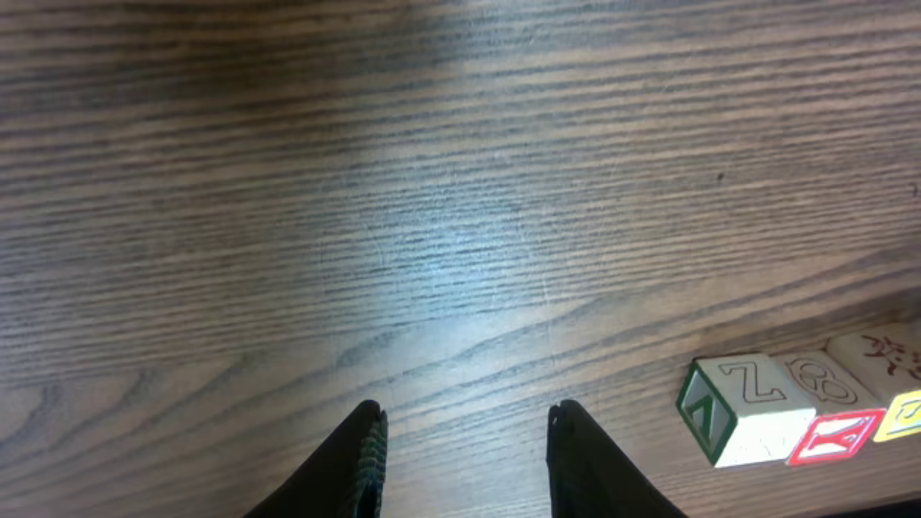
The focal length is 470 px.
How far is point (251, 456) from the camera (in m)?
0.183
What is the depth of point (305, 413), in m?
0.174
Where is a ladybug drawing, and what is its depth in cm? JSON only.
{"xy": [887, 347], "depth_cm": 18.4}
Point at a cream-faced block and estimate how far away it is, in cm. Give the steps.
Position in the image: (849, 409)
Edge pixels: (824, 352), (839, 458)
Size in the image = sqrt((839 - 824)**2 + (458 - 352)**2) = 107 px
Actual size ~ 4.0 cm
Distance = focal length * actual size / size in the image = 470 * 4.0 / 107 = 17.6 cm
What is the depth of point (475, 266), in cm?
14.7
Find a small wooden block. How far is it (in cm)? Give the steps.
Position in the image: (746, 412)
Edge pixels: (739, 356), (753, 462)
Size in the image = sqrt((753 - 739)**2 + (462 - 356)**2) = 107 px
Actual size ~ 3.9 cm
Distance = focal length * actual size / size in the image = 470 * 3.9 / 107 = 17.1 cm
